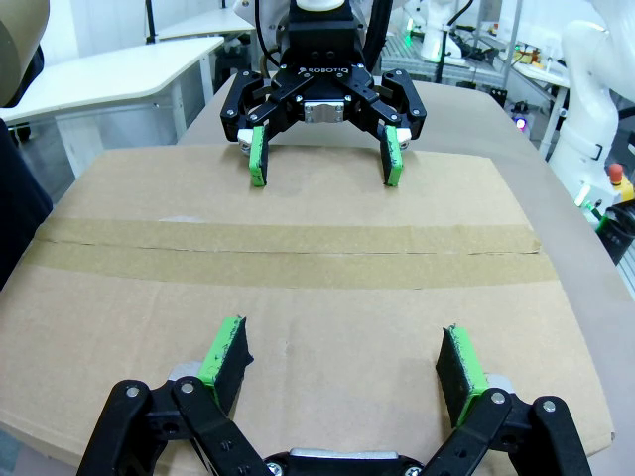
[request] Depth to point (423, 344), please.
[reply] Point (423, 344) is at a depth of 152 mm.
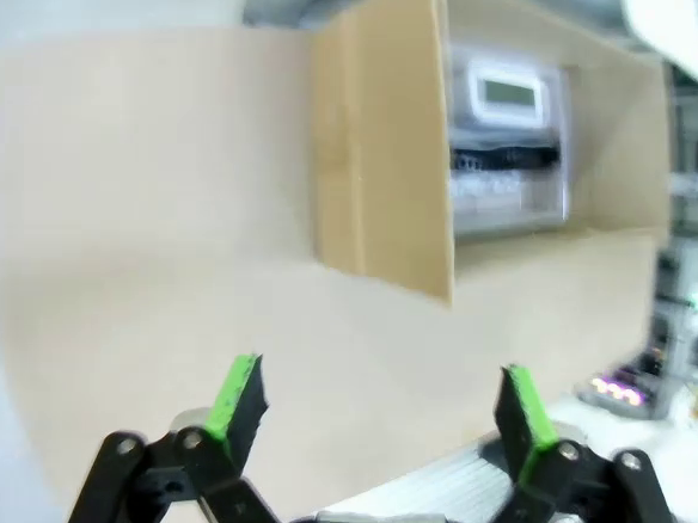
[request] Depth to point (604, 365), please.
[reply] Point (604, 365) is at a depth of 812 mm.
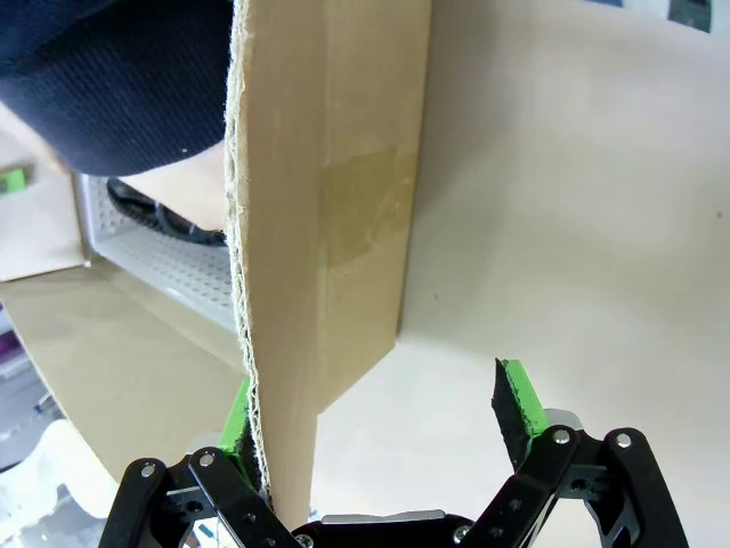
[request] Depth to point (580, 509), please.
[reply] Point (580, 509) is at a depth of 280 mm.
